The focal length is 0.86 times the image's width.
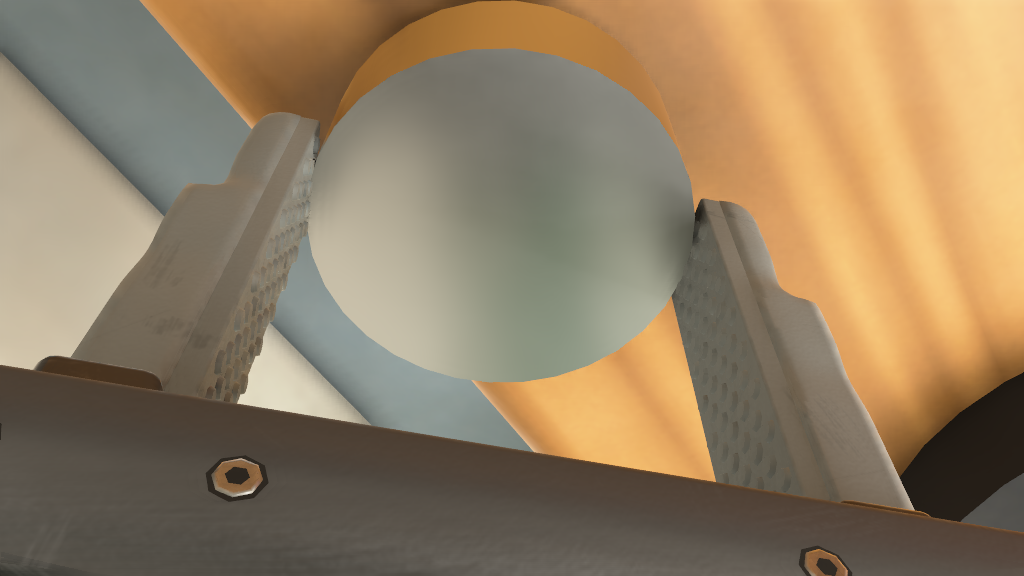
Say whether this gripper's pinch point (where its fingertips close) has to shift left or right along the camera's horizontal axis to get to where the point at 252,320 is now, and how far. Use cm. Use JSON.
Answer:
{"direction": "left", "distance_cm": 3.5}

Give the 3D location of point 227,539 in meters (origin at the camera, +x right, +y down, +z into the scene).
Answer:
(-0.021, 0.019, 0.066)

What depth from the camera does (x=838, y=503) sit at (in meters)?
0.084

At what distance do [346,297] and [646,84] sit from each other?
6.8cm

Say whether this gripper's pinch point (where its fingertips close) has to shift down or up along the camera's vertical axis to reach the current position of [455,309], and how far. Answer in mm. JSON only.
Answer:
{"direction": "down", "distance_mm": 20}

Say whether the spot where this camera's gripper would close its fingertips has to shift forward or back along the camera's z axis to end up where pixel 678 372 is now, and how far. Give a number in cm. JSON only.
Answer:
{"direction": "forward", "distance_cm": 5.6}

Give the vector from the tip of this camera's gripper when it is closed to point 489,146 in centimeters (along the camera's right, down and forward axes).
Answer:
(-0.2, -0.9, -1.5)

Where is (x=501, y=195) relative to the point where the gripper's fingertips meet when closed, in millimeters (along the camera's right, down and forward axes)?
(0, -1, -9)

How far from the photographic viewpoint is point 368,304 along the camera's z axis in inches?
6.64

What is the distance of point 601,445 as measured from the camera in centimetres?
23.5

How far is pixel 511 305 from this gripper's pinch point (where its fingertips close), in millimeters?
19

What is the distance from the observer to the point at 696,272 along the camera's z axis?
0.155 meters

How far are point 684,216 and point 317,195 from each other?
65 millimetres

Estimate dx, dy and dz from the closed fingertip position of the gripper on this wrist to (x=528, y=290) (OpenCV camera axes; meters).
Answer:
(0.005, 0.016, 0.002)

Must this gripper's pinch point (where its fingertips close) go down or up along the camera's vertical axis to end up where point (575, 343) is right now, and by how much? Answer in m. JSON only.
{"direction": "down", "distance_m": 0.026}

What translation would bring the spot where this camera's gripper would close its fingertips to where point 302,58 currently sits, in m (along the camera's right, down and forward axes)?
(-0.040, -0.030, 0.011)

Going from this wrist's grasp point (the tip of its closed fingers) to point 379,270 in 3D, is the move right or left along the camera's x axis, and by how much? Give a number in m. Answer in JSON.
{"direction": "left", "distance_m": 0.023}

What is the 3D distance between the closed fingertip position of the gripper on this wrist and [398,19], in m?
0.043

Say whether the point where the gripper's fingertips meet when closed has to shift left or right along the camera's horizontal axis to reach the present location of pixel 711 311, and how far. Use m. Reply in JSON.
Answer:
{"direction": "right", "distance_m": 0.034}

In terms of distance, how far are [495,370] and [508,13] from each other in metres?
0.069
